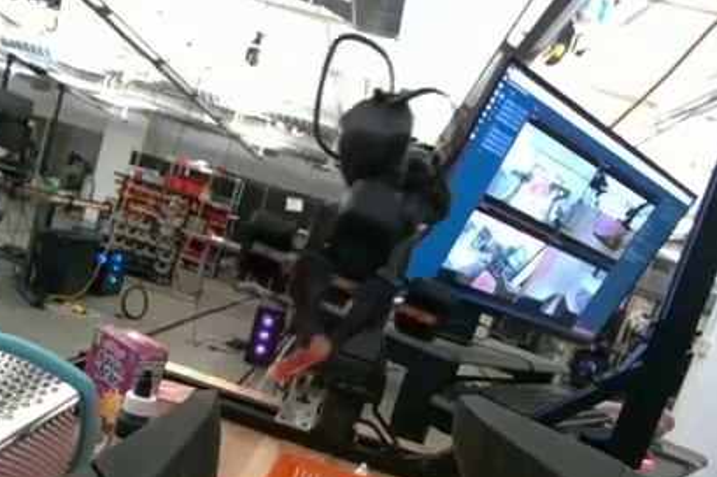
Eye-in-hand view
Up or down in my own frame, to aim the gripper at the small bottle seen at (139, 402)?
down
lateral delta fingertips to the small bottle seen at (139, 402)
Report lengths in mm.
141 mm left
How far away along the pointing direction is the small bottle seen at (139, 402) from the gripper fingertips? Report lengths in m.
0.346 m
